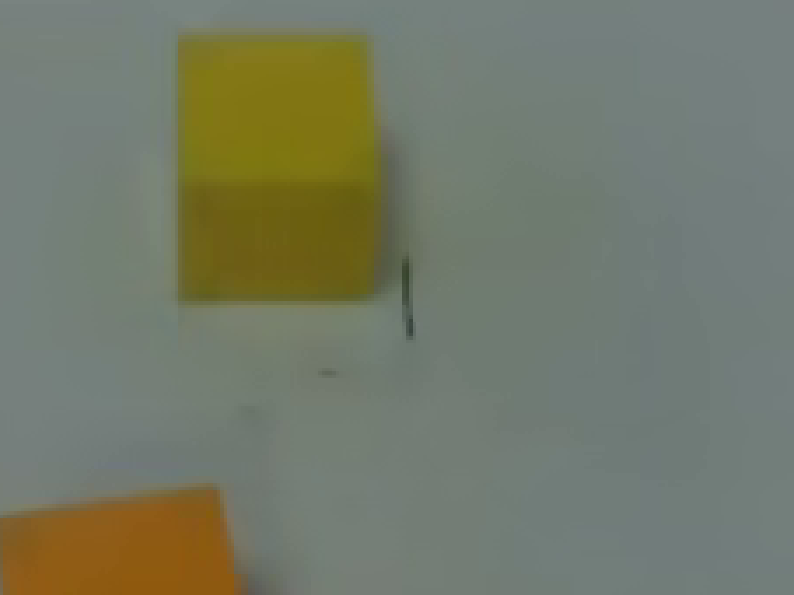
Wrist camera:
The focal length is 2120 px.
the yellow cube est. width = 4.1 centimetres
